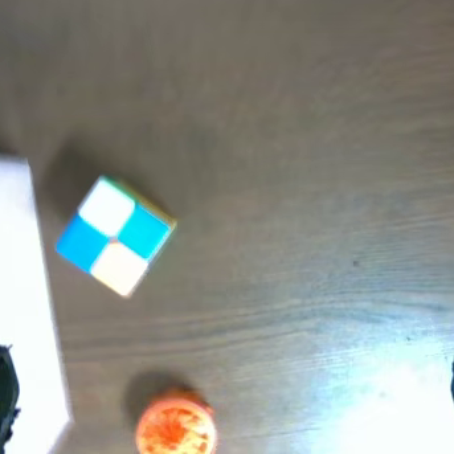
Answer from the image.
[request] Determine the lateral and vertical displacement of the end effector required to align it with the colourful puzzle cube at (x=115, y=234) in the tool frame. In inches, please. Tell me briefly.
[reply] Go 2.5 in left and 1.7 in down.
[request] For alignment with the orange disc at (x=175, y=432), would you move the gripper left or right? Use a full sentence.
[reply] The orange disc at (x=175, y=432) is positioned to the gripper's left.
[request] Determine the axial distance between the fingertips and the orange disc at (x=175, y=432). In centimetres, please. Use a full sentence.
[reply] The axial distance from the jaws to the orange disc at (x=175, y=432) is 12.7 cm.
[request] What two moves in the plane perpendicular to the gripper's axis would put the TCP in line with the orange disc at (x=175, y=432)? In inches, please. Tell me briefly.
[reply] Move 1.3 in left and 7.1 in down.
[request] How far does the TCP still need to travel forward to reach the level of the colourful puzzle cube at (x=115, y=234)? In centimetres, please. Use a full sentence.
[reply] To be level with the colourful puzzle cube at (x=115, y=234), the gripper must still advance 15.1 cm.
